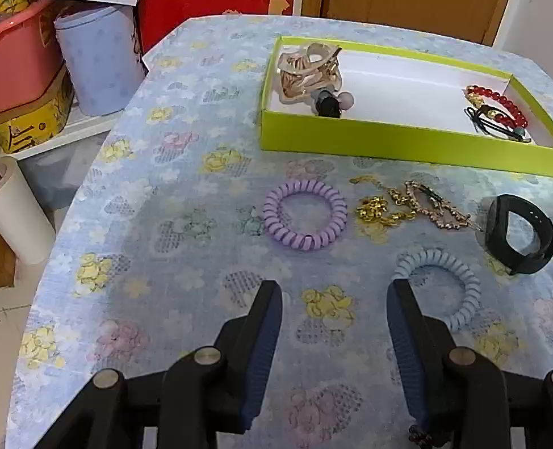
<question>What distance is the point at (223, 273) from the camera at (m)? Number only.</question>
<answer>0.187</answer>
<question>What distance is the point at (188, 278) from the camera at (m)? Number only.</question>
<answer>0.184</answer>
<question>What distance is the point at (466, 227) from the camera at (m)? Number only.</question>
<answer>0.209</answer>
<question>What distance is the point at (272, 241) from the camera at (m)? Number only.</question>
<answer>0.202</answer>
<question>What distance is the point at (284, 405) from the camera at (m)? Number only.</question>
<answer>0.143</answer>
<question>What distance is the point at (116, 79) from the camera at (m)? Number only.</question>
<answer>0.689</answer>
